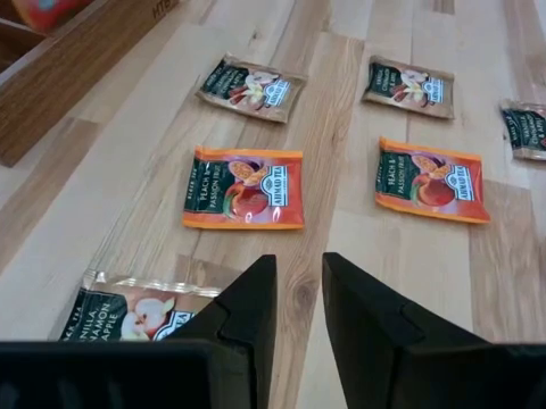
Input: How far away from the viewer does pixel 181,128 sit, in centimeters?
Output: 27.3
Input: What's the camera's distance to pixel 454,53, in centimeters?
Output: 35.1
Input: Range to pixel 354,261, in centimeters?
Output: 22.1
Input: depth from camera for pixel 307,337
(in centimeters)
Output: 19.4
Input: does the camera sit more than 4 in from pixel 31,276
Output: yep
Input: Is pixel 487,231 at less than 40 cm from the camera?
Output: yep
